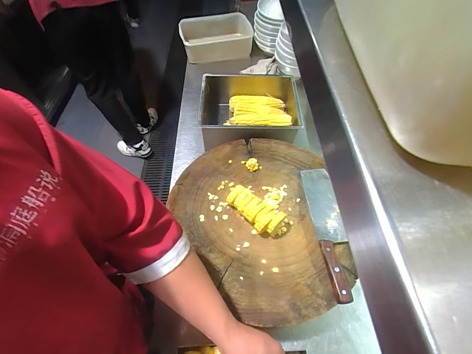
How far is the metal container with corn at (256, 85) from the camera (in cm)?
81.1
